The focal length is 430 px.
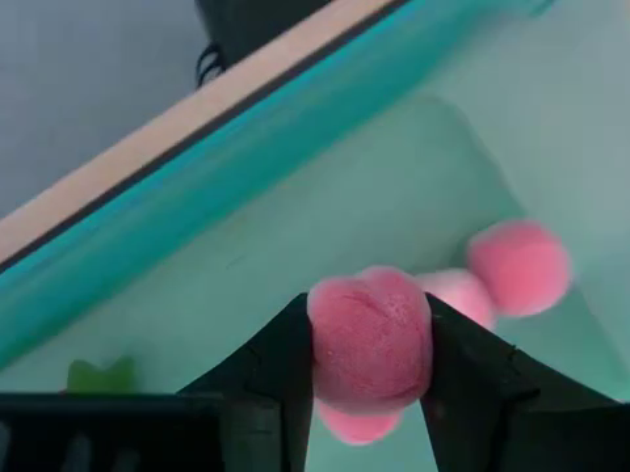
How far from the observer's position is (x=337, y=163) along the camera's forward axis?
0.153 metres

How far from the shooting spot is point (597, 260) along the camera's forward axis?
165 millimetres

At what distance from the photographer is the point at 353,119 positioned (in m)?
0.150

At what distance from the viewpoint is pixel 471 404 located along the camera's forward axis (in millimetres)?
63

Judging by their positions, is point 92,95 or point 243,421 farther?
point 92,95

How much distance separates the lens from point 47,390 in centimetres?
14.2

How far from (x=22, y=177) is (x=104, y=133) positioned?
3.1 centimetres

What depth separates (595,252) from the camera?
0.542 feet

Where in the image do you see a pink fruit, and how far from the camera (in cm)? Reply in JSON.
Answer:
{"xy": [369, 344], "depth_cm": 8.5}

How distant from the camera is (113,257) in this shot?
130 mm

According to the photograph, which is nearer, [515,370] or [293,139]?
[515,370]

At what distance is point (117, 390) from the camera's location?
13.5 centimetres

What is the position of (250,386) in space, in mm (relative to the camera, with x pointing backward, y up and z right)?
(-60, -22, -9)

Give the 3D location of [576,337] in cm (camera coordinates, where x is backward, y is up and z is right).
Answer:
(-16.3, -3.9, 10.1)

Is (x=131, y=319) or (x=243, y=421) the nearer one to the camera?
(x=243, y=421)

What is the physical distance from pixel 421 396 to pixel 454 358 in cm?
1.6

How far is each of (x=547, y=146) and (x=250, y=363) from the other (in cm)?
15.0

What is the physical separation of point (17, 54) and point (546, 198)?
197 millimetres
